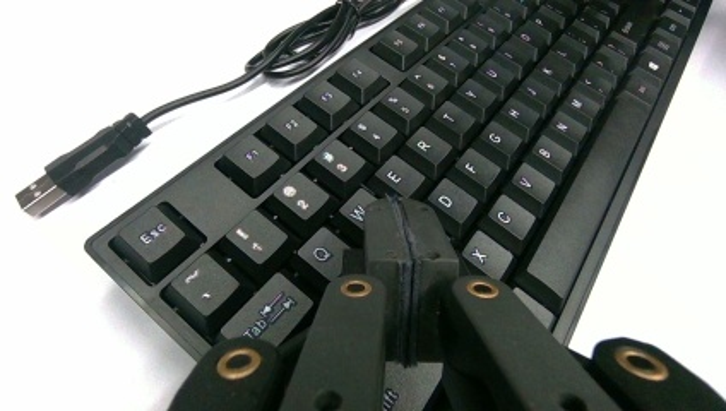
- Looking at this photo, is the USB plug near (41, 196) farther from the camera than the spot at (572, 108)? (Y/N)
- N
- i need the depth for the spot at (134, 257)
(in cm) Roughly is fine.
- approximately 10 cm
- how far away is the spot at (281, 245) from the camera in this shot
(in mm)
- approximately 109 mm
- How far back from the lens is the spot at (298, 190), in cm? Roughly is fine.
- approximately 12 cm
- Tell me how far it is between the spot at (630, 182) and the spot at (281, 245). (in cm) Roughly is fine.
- approximately 14 cm
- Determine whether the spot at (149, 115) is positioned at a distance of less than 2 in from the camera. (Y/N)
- N
